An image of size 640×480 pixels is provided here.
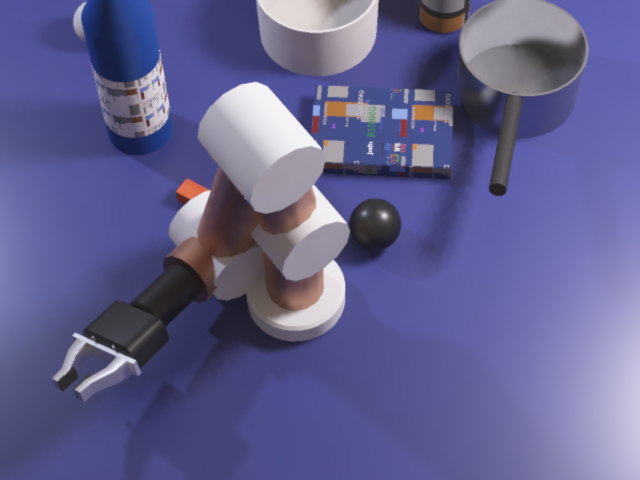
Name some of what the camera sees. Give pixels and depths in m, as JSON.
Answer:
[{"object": "pot", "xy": [520, 64], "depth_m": 1.992}]

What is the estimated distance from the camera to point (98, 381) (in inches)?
63.41

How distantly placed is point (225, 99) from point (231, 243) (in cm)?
23.7

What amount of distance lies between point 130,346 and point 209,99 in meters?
0.473

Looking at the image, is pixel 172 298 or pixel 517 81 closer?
pixel 172 298

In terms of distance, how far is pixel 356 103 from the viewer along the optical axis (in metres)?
1.933

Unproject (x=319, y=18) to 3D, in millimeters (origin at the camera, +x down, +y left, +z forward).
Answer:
(-316, 1, 2044)

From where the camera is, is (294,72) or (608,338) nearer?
(608,338)

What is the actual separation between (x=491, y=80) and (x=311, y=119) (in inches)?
10.07

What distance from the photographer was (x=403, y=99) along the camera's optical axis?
1936 millimetres

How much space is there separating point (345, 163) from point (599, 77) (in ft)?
1.272

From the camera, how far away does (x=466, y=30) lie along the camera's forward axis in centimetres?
192.3

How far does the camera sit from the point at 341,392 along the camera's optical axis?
172.9 cm

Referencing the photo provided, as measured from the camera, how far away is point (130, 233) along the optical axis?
73.12 inches

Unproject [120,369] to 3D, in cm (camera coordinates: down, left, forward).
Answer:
(14.6, 22.5, 161.7)

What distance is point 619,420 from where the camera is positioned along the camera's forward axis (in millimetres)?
1703

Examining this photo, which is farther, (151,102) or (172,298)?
(151,102)

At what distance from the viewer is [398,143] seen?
1896mm
